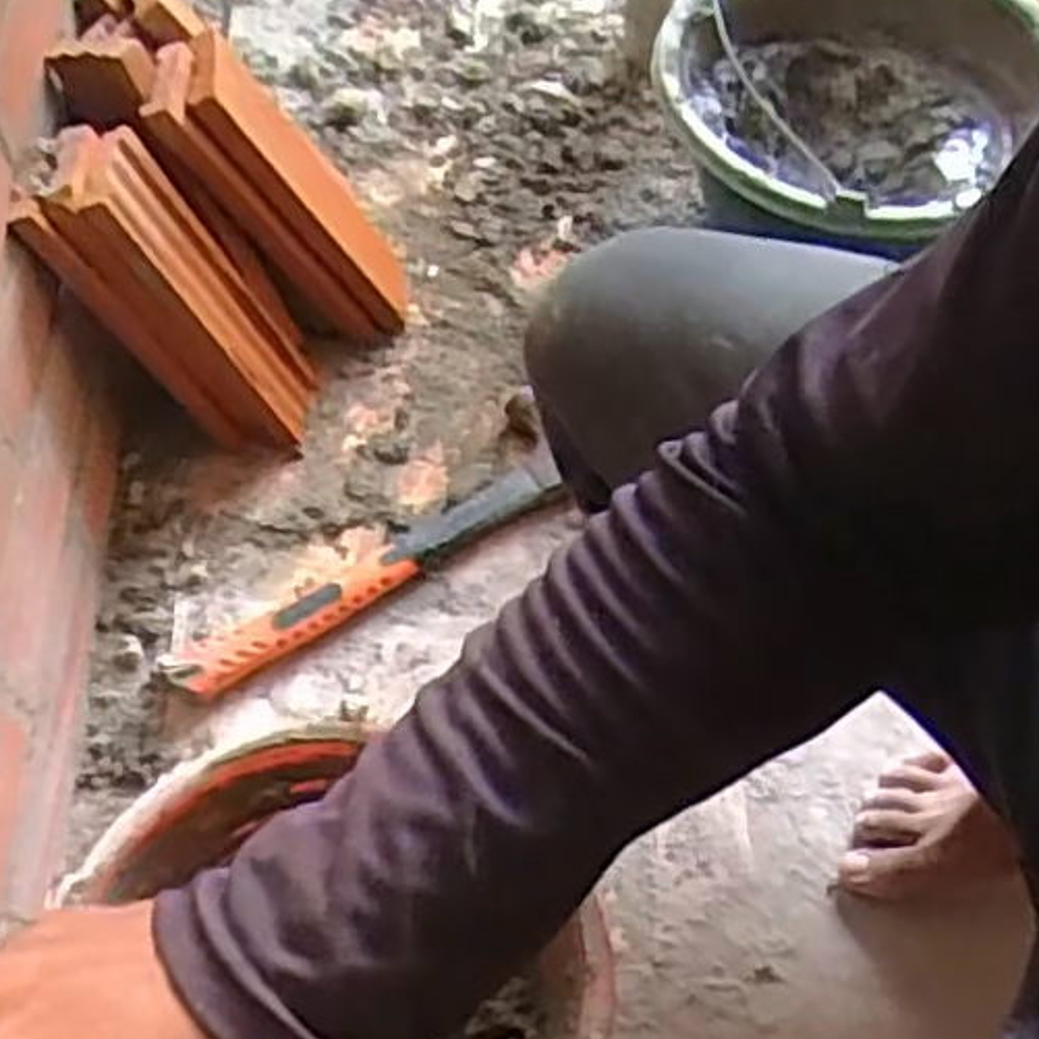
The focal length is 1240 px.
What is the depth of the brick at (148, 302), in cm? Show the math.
Opposite edges: (36, 151), (304, 432)
Real size ≈ 24.6 cm
Size in the image = sqrt((304 - 36)^2 + (432 - 151)^2) = 388 px
Depth = focal length * real size / size in the image = 1240 * 24.6 / 388 = 78.6 cm
